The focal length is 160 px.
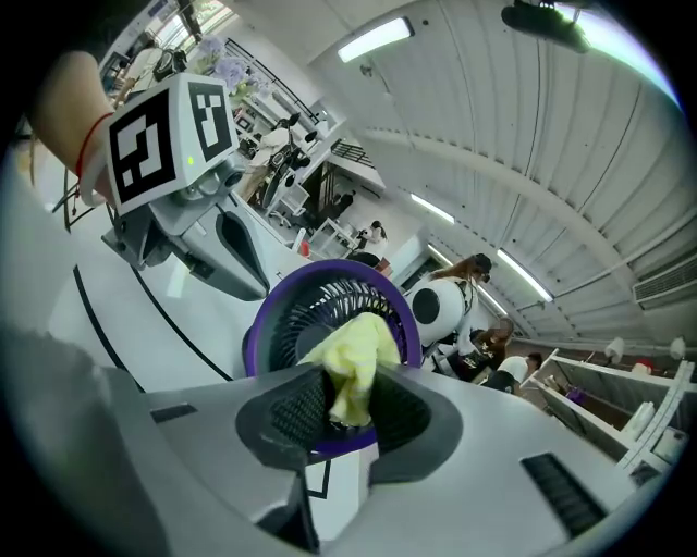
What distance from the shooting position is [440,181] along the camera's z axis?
2716 mm

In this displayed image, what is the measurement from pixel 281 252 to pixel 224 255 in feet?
0.882

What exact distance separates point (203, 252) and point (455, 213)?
4233 millimetres

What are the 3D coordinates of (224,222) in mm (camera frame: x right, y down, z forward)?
(-127, -59, 135)

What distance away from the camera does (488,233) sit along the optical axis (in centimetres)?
268.2

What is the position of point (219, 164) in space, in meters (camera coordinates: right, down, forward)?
(-0.108, -0.095, 0.095)

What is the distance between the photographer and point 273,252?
0.445m

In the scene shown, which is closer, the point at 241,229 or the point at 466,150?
the point at 241,229

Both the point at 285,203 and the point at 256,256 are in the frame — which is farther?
the point at 285,203

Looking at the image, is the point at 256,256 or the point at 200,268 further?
the point at 256,256

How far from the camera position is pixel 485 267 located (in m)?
1.021

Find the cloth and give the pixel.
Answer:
(354, 366)

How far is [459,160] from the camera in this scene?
1.792 meters

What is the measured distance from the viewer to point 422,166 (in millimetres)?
2788

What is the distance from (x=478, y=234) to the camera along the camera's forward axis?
3024mm

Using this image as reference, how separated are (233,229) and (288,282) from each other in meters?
0.082

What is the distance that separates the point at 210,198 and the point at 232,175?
0.027m

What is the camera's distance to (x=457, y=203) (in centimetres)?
285.7
